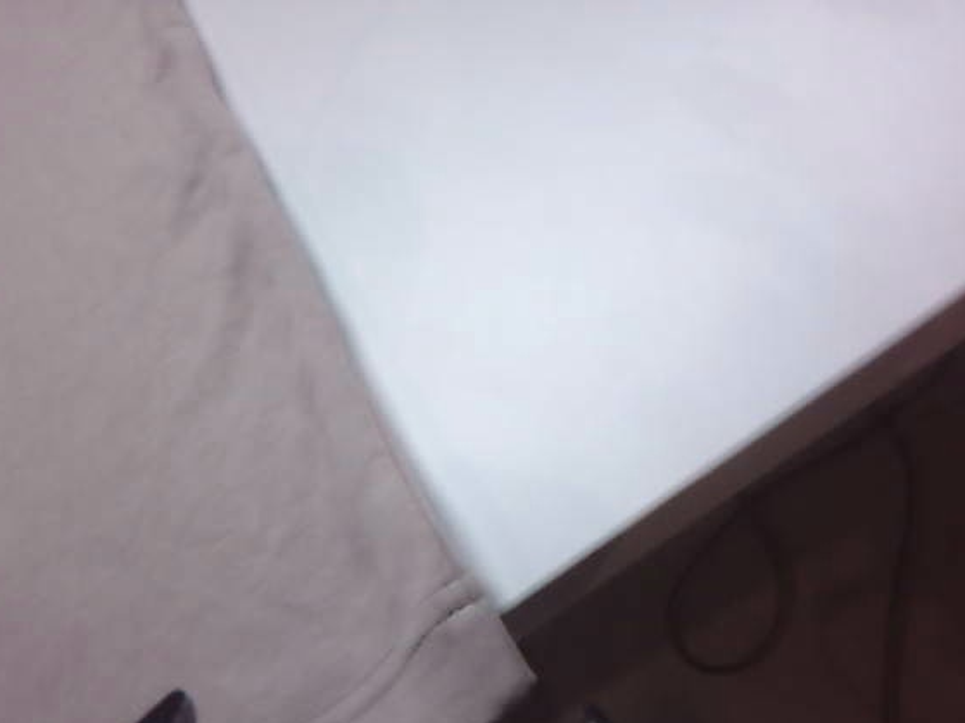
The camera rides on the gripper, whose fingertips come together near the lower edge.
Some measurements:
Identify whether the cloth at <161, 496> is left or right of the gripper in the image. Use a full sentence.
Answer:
In this image, the cloth at <161, 496> sits on the gripper's left.
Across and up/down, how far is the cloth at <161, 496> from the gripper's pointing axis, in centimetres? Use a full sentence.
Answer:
To center the cloth at <161, 496> on the tool axis, the gripper moves 7.5 centimetres left and 5.1 centimetres down.
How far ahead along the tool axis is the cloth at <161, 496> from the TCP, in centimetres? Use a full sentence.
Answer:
The fingertips would come level with the cloth at <161, 496> after a forward move of 10.9 centimetres.
